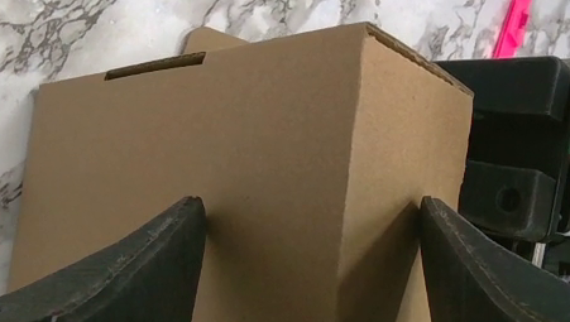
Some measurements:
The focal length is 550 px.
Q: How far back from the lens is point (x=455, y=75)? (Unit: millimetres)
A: 193 mm.
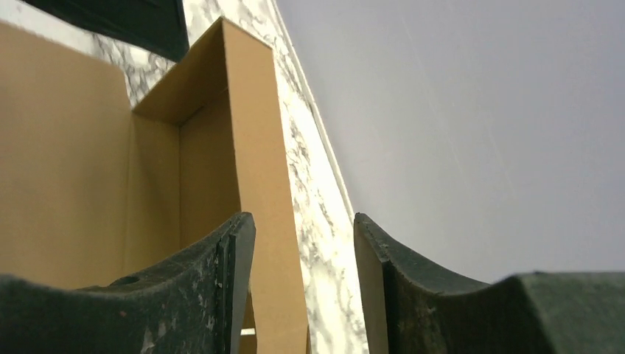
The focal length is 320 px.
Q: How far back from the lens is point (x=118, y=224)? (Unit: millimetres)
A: 327 mm.
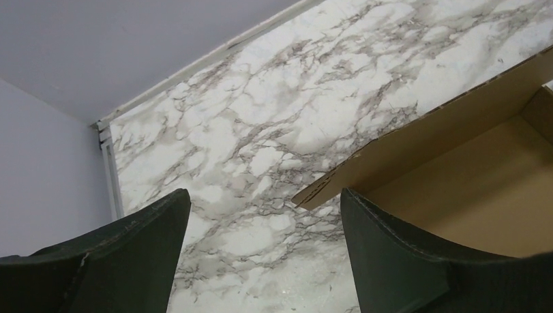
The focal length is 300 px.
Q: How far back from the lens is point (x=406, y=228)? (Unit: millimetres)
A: 93 mm.
